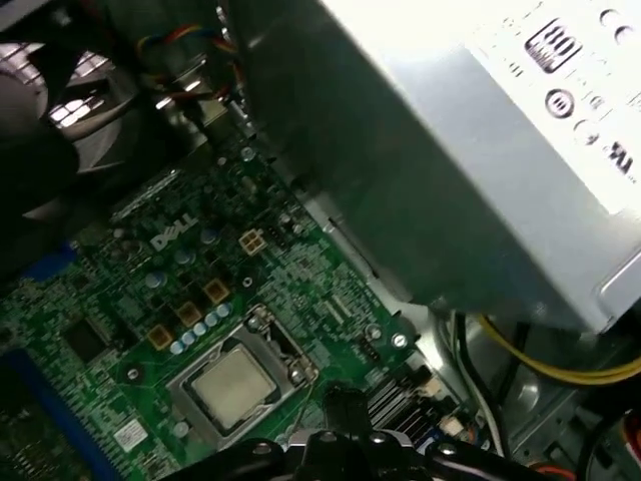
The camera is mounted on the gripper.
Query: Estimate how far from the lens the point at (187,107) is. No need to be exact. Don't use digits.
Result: Nineteen centimetres
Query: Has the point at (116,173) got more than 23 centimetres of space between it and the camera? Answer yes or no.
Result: No
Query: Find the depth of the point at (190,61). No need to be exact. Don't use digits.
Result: Eighteen centimetres
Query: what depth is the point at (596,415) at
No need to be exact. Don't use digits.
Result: Twenty-one centimetres
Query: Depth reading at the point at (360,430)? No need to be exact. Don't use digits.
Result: Twelve centimetres
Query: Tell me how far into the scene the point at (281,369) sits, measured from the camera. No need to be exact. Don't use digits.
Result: Twenty-one centimetres
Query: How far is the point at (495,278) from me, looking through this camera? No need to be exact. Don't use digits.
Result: Ten centimetres
